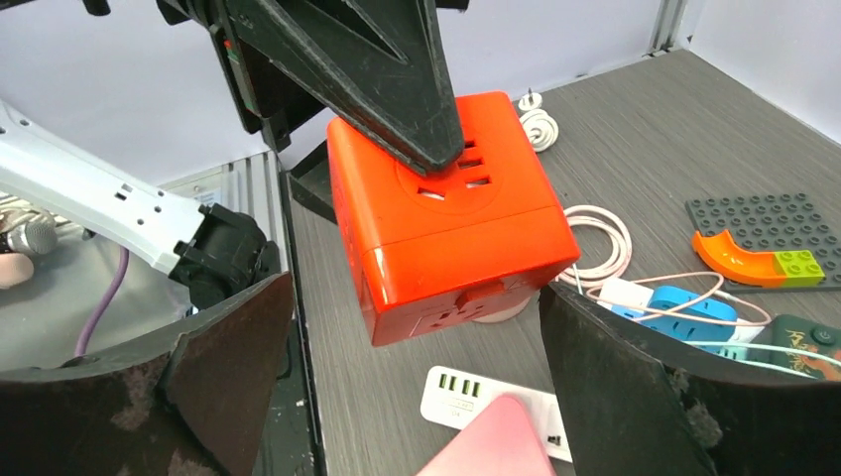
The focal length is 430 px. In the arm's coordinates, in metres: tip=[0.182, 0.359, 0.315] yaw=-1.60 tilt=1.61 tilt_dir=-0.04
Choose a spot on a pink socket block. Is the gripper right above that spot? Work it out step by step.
Pink socket block: at (495, 448)
Going straight down, the gripper lands at: (414, 287)
Gap right in the picture ~ 0.026 m
Gap up in the picture ~ 0.013 m, ignoring height (the point only appears below the landing spot because of the viewpoint)
Picture right, in the arm's axes = (cos(yaw), sin(yaw)) = (cos(-1.60), sin(-1.60)) = (-0.029, -1.000)
Picture up, in the arm's axes = (-sin(yaw), cos(yaw)) = (1.000, -0.029)
Move = gap right * picture right + gap up * picture up = 0.026 * (-0.029, -1.000) + 0.013 * (1.000, -0.029) = (0.012, -0.026) m
New position = tip + move = (0.182, 0.359) + (0.012, -0.026) = (0.194, 0.333) m
Distance to move = sqrt(0.012**2 + (-0.026)**2) = 0.029 m
Lined up (within 0.02 m)? 0.029 >= 0.02, so no
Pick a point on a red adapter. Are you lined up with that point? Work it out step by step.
Red adapter: at (456, 235)
Going straight down, the gripper lands at: (414, 287)
Gap right in the picture ~ 0.017 m
Gap up in the picture ~ -0.009 m, ignoring height (the point only appears above the landing spot because of the viewpoint)
Picture right, in the arm's axes = (cos(yaw), sin(yaw)) = (cos(-1.60), sin(-1.60)) = (-0.029, -1.000)
Picture up, in the arm's axes = (-sin(yaw), cos(yaw)) = (1.000, -0.029)
Move = gap right * picture right + gap up * picture up = 0.017 * (-0.029, -1.000) + (-0.009) * (1.000, -0.029) = (-0.009, -0.017) m
New position = tip + move = (0.182, 0.359) + (-0.009, -0.017) = (0.173, 0.342) m
Distance to move = sqrt((-0.009)**2 + (-0.017)**2) = 0.019 m
Lined up (within 0.02 m)? 0.019 < 0.02, so yes
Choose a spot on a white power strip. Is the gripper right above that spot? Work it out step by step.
White power strip: at (459, 392)
Going straight down, the gripper lands at: (414, 287)
Gap right in the picture ~ -0.001 m
Gap up in the picture ~ 0.066 m, ignoring height (the point only appears below the landing spot because of the viewpoint)
Picture right, in the arm's axes = (cos(yaw), sin(yaw)) = (cos(-1.60), sin(-1.60)) = (-0.029, -1.000)
Picture up, in the arm's axes = (-sin(yaw), cos(yaw)) = (1.000, -0.029)
Move = gap right * picture right + gap up * picture up = -0.001 * (-0.029, -1.000) + 0.066 * (1.000, -0.029) = (0.066, -0.001) m
New position = tip + move = (0.182, 0.359) + (0.066, -0.001) = (0.248, 0.358) m
Distance to move = sqrt(0.066**2 + (-0.001)**2) = 0.066 m
Lined up (within 0.02 m)? 0.066 >= 0.02, so no
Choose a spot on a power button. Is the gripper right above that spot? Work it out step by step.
Power button: at (821, 334)
Going straight down, the gripper lands at: (414, 287)
Gap right in the picture ~ 0.273 m
Gap up in the picture ~ 0.070 m, ignoring height (the point only appears below the landing spot because of the viewpoint)
Picture right, in the arm's axes = (cos(yaw), sin(yaw)) = (cos(-1.60), sin(-1.60)) = (-0.029, -1.000)
Picture up, in the arm's axes = (-sin(yaw), cos(yaw)) = (1.000, -0.029)
Move = gap right * picture right + gap up * picture up = 0.273 * (-0.029, -1.000) + 0.070 * (1.000, -0.029) = (0.062, -0.275) m
New position = tip + move = (0.182, 0.359) + (0.062, -0.275) = (0.244, 0.084) m
Distance to move = sqrt(0.062**2 + (-0.275)**2) = 0.282 m
Lined up (within 0.02 m)? 0.282 >= 0.02, so no
